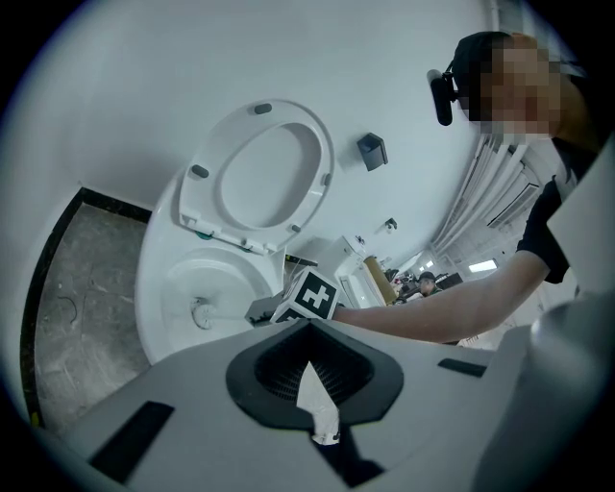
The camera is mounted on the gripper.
point (314, 177) camera range (centimeters)	40.6
point (309, 295) camera range (centimeters)	18.9
point (201, 126) camera range (centimeters)	22.4
point (284, 255) camera range (centimeters)	53.4
point (421, 237) camera range (centimeters)	298.2
